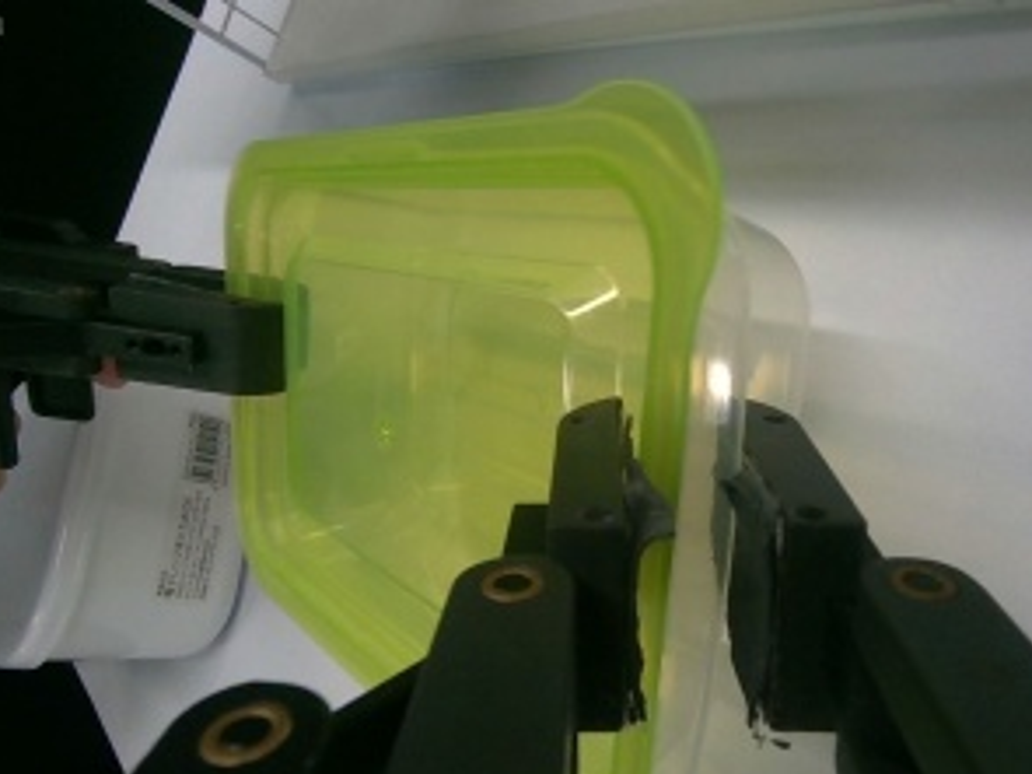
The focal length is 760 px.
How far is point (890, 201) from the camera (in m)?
0.153
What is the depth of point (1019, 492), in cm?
12.6
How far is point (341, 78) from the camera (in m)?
0.334
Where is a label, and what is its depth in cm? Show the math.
Position in the image: (183, 583)
Edges: (182, 601), (218, 419)
Size in the image = sqrt((218 - 182)**2 + (601 - 419)**2) = 186 px
True size ~ 6.6 cm
Distance = focal length * true size / size in the image = 760 * 6.6 / 186 = 27.0 cm
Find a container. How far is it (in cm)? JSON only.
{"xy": [99, 544], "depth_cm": 24.5}
